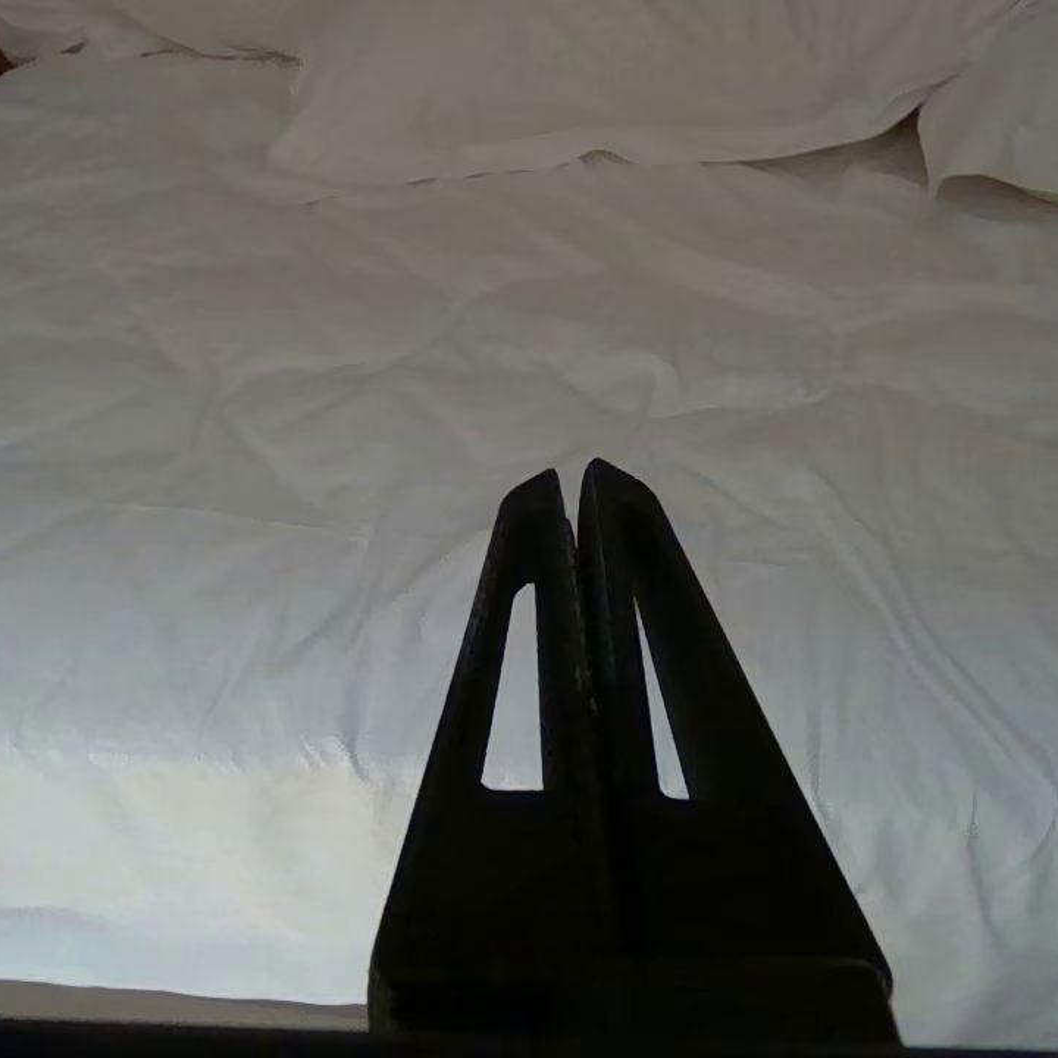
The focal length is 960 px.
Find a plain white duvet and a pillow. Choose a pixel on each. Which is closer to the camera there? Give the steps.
Plain white duvet: at (25, 487), depth ≈ 60.8 cm
Pillow: at (450, 85), depth ≈ 91.3 cm
Comparison: 60.8 < 91.3
Closer to the camera: plain white duvet
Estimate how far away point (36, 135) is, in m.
1.010
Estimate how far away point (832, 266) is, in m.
0.787
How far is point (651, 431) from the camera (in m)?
0.639
